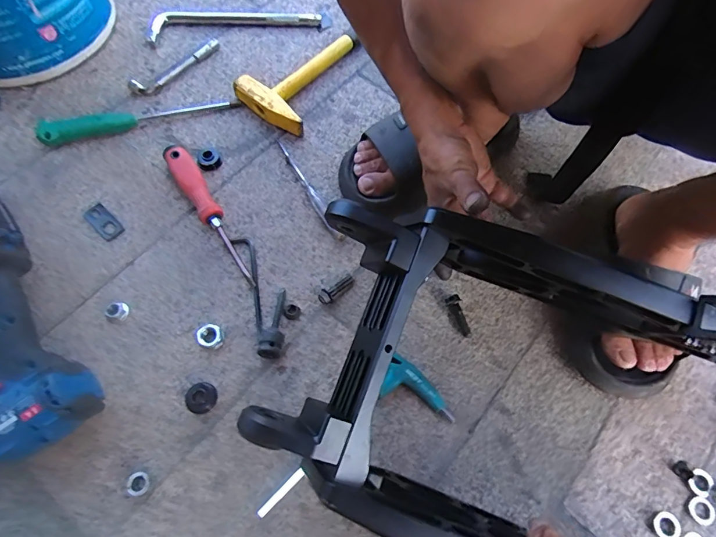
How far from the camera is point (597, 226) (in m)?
0.512

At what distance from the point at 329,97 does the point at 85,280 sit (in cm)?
38.6

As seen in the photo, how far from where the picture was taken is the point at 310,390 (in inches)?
17.39

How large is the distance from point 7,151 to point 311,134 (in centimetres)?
38.4

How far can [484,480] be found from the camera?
0.412 meters

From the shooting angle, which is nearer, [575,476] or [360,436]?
[360,436]

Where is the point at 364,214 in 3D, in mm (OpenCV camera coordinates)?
(6, -45, 355)

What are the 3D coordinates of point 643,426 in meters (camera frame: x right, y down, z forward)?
(0.294, 0.162, 0.437)

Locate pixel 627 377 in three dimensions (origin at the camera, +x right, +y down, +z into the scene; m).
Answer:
(0.272, 0.110, 0.427)

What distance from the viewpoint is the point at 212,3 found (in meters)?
0.654

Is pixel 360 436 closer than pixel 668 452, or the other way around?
pixel 360 436

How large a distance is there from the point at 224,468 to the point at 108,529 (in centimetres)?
10.8

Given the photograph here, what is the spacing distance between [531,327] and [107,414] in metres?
0.453

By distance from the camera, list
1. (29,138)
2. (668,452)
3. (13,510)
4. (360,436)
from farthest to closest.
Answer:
(29,138), (668,452), (13,510), (360,436)

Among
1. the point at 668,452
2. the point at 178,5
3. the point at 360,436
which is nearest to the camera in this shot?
the point at 360,436

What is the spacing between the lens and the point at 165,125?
1.849 ft

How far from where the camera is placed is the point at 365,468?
12.74 inches

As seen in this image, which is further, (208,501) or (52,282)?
(52,282)

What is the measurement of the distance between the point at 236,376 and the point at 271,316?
73 mm

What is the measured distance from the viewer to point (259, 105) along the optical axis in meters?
0.552

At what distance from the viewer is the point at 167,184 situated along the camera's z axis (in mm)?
529

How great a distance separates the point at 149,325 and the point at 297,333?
0.160m

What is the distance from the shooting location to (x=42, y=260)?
0.475m
